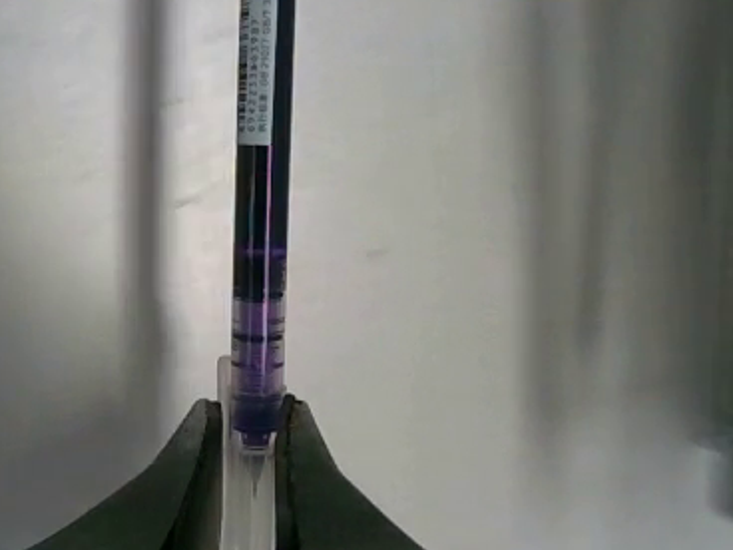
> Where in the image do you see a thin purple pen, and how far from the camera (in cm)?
(261, 142), 12.9 centimeters
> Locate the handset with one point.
I don't see any handset in this image.
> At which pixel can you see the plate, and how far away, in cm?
No plate in view, so I can't say.
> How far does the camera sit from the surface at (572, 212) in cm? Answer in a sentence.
From the viewpoint of this photo, the surface at (572, 212) is 23.2 centimeters away.
